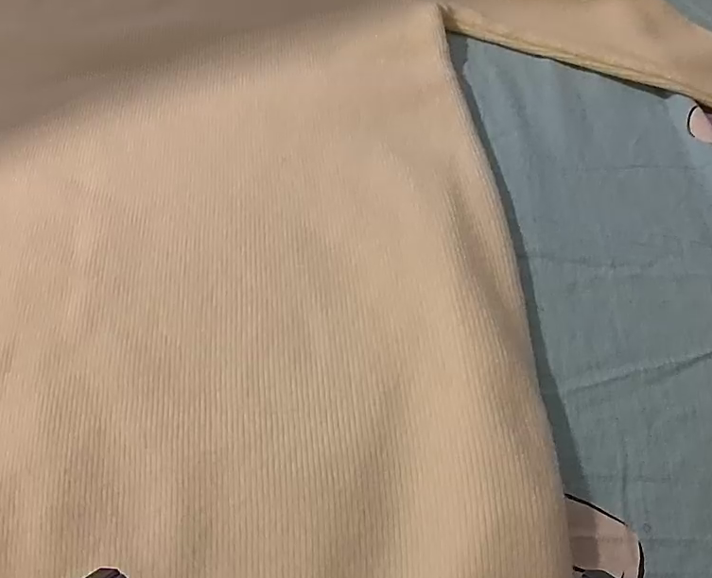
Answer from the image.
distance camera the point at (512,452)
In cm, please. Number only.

19.9

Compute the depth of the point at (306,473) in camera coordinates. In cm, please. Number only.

20.2

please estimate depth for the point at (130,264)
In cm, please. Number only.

25.3

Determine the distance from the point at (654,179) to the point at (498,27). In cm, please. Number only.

12.5

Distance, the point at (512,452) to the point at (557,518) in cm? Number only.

2.4

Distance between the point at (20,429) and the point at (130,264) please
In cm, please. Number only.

7.4

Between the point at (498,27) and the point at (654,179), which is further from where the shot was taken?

point at (498,27)

